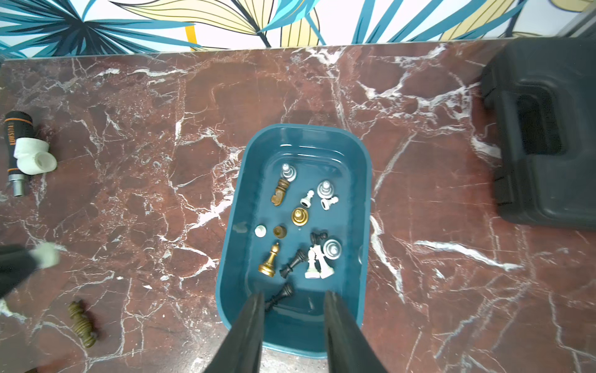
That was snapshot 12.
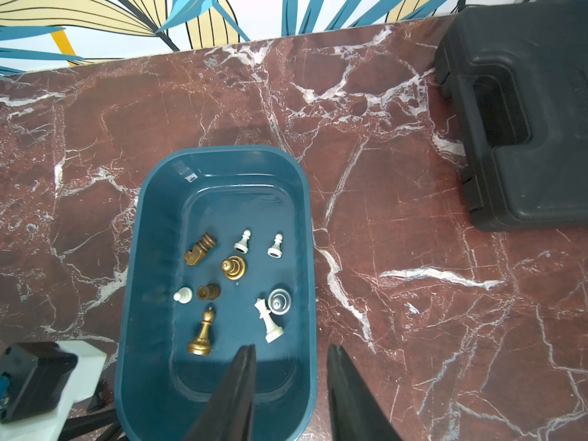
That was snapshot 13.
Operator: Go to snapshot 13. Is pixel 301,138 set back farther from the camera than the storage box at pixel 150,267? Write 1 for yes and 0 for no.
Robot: 1
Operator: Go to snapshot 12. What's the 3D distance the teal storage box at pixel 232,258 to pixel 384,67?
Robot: Roughly 37.9 centimeters
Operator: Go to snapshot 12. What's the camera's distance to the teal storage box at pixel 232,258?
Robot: Roughly 26.5 centimeters
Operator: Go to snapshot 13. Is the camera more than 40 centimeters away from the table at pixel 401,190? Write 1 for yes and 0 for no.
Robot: 0
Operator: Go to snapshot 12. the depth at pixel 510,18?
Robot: Roughly 35.0 centimeters
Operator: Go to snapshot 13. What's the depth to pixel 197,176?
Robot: Roughly 27.7 centimeters
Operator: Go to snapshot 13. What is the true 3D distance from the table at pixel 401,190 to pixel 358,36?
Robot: Roughly 22.0 centimeters
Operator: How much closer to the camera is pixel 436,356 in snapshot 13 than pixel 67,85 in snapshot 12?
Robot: 17.4 centimeters
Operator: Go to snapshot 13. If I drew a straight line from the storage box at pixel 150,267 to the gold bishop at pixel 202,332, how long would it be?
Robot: Roughly 8.2 centimeters
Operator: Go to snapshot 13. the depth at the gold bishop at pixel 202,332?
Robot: Roughly 25.9 centimeters
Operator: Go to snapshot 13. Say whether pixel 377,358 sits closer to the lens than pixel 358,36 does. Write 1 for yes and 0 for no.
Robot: 1
